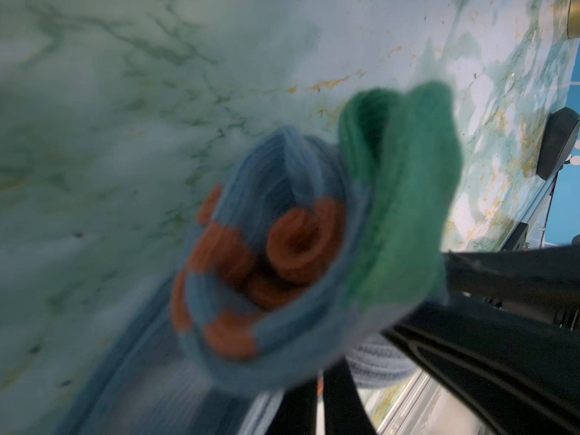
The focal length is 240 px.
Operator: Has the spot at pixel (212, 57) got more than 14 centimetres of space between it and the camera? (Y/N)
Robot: N
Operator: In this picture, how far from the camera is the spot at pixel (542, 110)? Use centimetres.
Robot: About 26.4 centimetres
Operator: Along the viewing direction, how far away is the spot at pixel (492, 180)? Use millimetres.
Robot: About 213 millimetres
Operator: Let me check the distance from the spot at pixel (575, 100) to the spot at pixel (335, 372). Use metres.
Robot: About 0.599 metres
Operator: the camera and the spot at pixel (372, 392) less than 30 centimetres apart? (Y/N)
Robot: Y
